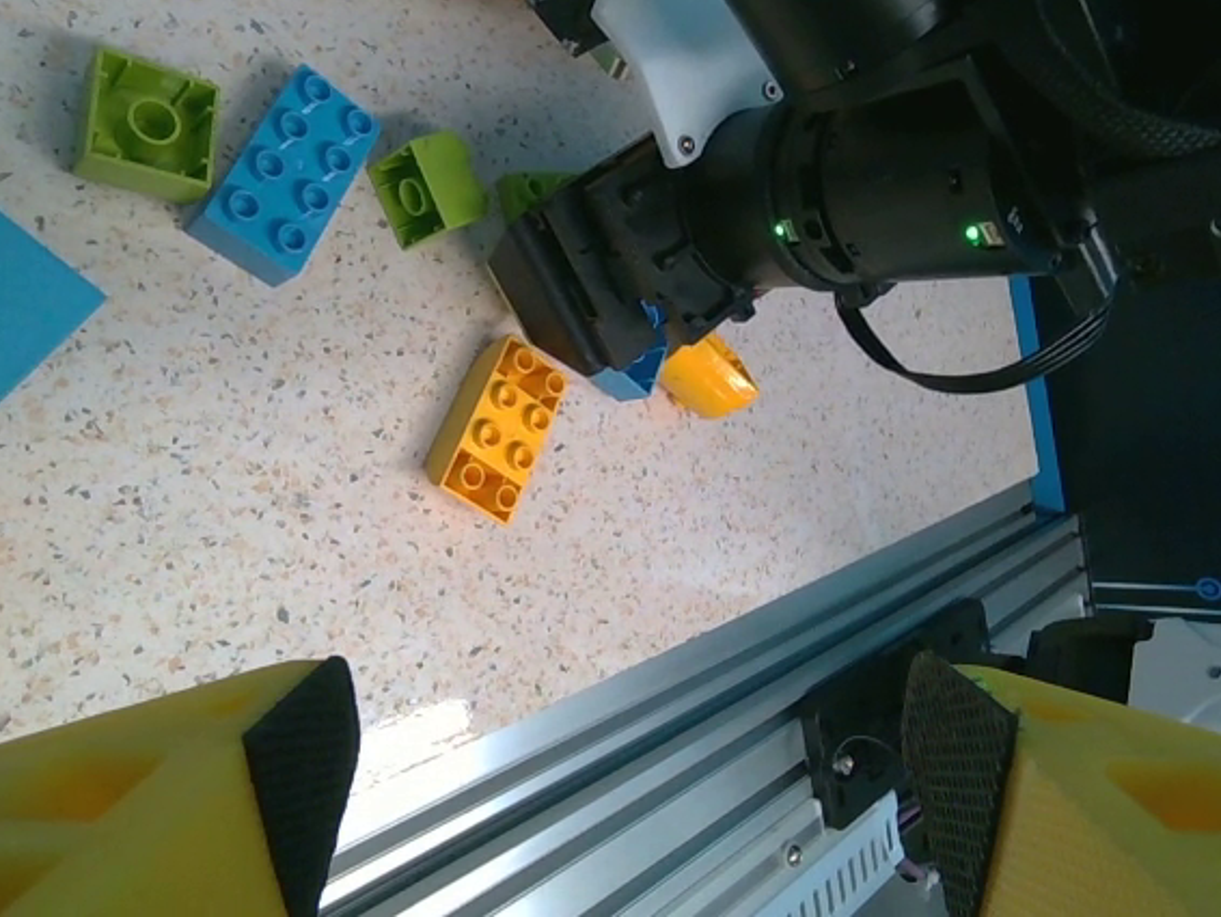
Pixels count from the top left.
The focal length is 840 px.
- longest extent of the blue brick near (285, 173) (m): 0.066
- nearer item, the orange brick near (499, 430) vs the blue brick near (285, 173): blue brick
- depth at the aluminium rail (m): 0.432
